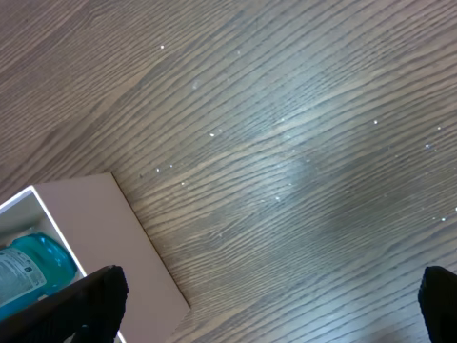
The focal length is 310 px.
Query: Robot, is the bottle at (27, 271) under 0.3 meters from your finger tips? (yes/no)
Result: No
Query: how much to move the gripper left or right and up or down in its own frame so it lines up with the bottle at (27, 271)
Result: 0.262 meters to the left, 0.165 meters down
